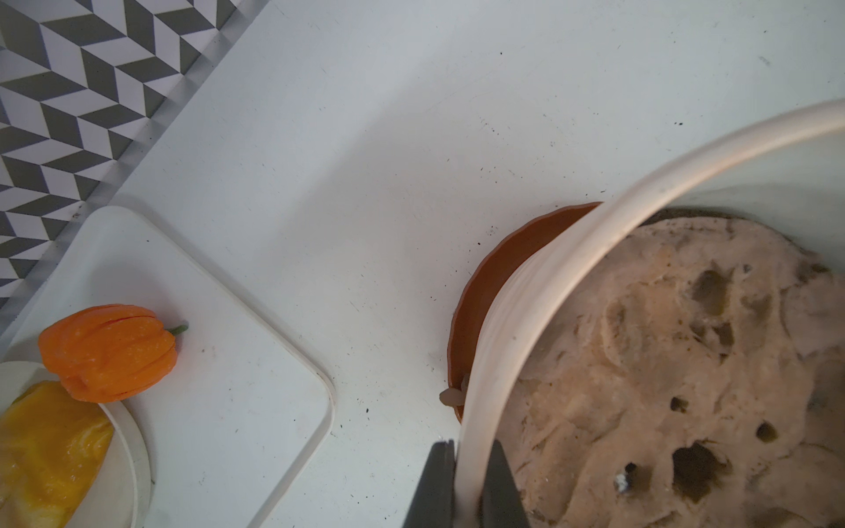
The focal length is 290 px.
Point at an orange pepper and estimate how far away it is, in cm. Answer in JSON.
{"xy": [108, 353], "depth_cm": 19.5}
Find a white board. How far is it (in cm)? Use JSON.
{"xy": [228, 365], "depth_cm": 24.5}
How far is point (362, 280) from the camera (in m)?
0.23
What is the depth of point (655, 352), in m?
0.11
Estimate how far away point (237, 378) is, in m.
0.24
